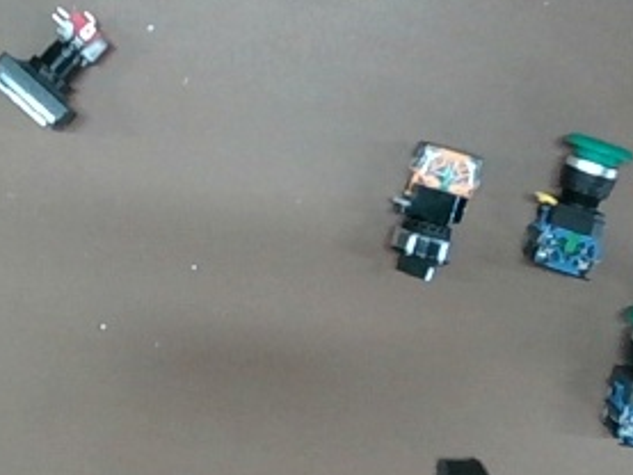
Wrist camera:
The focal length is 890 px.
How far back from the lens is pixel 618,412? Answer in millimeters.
545 mm
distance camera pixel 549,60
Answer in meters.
0.523 m
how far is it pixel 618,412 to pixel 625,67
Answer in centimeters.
20.3 cm
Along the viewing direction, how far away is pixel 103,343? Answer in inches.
21.4 in
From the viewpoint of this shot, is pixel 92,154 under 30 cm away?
no
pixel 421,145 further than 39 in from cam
no
